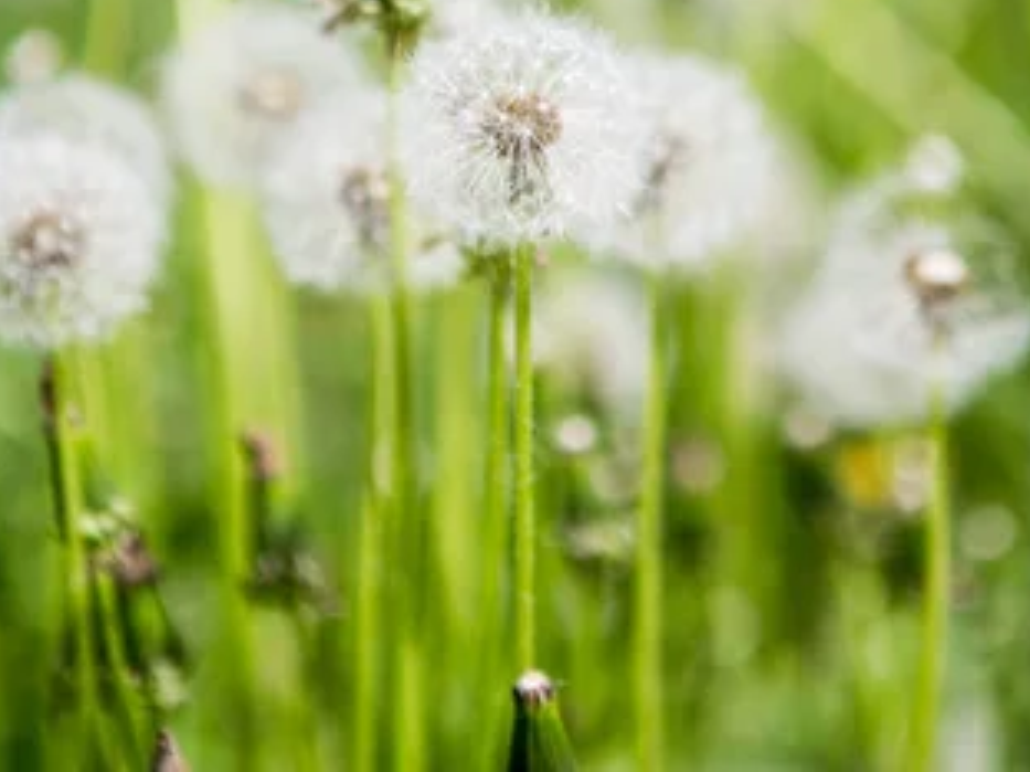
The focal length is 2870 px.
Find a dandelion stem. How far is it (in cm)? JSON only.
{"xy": [524, 468], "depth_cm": 48.1}
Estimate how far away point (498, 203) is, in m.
0.47
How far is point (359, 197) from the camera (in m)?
0.54
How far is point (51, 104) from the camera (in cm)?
57.3
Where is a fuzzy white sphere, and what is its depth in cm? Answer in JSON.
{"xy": [524, 130], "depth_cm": 47.6}
